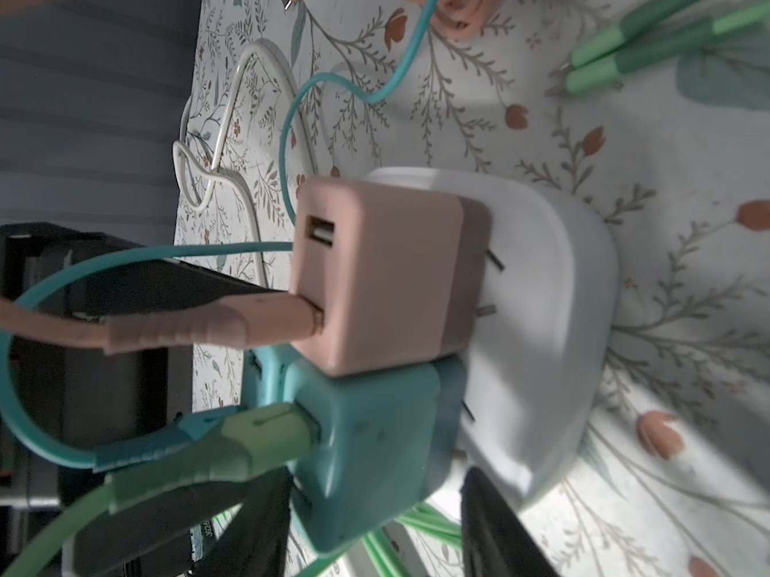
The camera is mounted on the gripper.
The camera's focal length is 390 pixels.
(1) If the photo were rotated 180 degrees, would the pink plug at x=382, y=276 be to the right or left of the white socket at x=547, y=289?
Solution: right
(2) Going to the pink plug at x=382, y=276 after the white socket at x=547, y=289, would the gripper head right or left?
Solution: left
